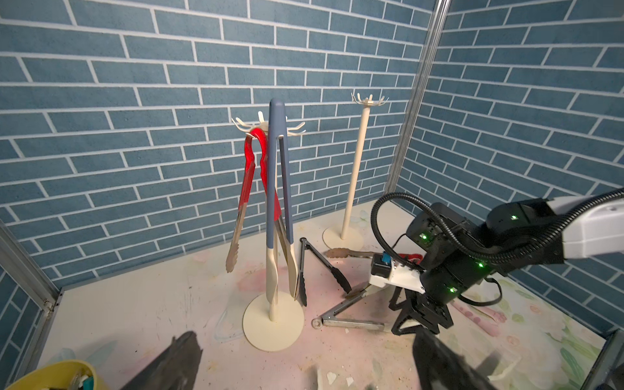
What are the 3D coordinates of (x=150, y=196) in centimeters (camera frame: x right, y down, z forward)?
(-40.2, -3.0, 56.8)

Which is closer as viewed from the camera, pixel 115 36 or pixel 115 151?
pixel 115 36

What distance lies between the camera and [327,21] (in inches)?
22.61

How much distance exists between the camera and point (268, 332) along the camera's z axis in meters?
0.474

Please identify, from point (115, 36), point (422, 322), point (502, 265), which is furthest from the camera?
point (115, 36)

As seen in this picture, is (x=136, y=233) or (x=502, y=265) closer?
(x=502, y=265)

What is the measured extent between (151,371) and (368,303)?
21.82 inches

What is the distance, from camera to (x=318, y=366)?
17.06 inches

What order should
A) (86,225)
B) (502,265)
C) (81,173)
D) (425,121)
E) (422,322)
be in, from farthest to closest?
(425,121)
(86,225)
(81,173)
(422,322)
(502,265)

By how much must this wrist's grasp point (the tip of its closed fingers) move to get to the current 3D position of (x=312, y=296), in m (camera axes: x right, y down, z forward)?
(0.018, 0.159, 0.461)

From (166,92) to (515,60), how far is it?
90.7 cm

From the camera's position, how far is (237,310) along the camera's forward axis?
1.686 ft

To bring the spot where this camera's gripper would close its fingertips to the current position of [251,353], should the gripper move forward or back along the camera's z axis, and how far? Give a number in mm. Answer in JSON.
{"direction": "forward", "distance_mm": 345}

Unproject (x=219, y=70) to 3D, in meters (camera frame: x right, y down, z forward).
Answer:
(-0.200, -0.304, 0.511)

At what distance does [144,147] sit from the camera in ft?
1.682

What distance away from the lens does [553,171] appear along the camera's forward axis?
1.923 ft

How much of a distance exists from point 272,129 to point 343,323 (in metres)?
0.436

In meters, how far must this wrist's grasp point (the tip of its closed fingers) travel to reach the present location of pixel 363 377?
0.431

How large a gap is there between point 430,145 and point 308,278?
0.685 m

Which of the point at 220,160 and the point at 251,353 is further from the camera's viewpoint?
the point at 220,160

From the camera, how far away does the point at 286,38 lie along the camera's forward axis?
547 mm

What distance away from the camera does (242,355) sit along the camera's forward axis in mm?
437

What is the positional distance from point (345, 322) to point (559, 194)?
0.660 metres

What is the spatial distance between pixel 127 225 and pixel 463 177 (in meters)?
1.063

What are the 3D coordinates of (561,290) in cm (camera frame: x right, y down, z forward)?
(73.9, 21.6, 62.5)

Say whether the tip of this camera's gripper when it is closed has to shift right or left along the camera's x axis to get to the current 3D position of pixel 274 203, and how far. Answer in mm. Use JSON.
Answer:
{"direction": "left", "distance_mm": 42}

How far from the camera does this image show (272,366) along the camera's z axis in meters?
0.425
